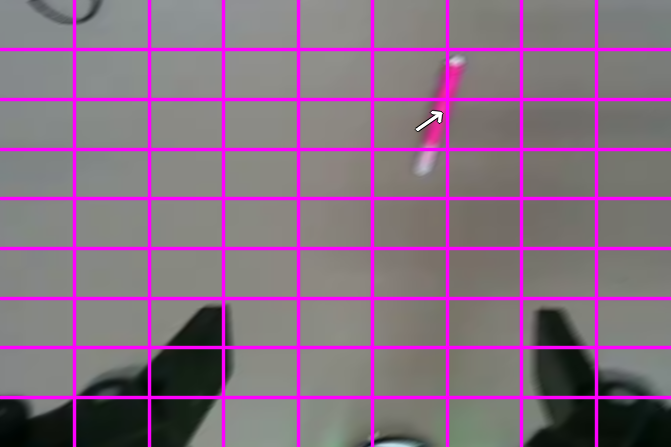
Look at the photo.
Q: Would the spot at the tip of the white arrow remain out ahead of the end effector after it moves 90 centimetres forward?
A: Nope
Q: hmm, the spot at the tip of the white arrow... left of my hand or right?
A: Right
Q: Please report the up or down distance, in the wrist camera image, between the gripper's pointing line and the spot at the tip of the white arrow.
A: 3.5 centimetres up
